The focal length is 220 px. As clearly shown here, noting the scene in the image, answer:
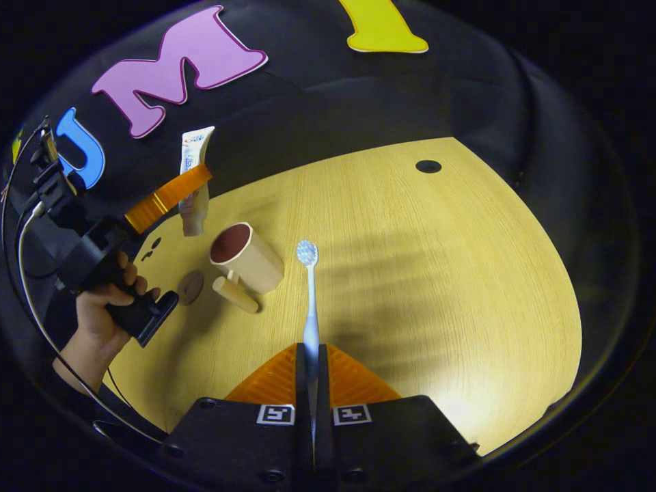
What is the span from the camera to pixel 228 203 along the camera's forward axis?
557 mm

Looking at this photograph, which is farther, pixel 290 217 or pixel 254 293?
pixel 290 217

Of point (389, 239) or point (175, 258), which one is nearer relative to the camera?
point (389, 239)

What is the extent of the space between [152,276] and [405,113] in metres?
0.813

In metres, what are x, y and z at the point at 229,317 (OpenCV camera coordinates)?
(-0.160, 0.133, 0.315)

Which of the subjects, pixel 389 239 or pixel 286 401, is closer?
pixel 286 401

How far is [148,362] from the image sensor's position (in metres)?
0.289

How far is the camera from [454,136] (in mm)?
427

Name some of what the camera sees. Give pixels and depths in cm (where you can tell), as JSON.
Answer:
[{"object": "wooden desk", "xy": [431, 274], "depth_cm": 25.7}, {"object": "toothpaste tube", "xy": [193, 155]}, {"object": "beige cup", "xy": [245, 257], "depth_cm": 26.6}, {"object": "round brown coaster", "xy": [190, 286], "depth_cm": 39.5}, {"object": "white toothbrush", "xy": [312, 326], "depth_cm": 14.2}]

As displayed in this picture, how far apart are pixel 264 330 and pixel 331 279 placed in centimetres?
12.6

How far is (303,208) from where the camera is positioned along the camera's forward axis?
42.7cm

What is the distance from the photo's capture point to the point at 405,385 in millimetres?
182

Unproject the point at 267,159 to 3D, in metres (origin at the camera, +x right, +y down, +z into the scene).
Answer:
(-0.145, -0.244, 0.489)

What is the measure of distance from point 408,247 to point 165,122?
21.78 inches

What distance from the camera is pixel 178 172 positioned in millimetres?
456

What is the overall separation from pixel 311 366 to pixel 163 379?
15.62 inches

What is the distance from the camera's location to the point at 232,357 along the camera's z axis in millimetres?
264

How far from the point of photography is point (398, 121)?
40.2 cm
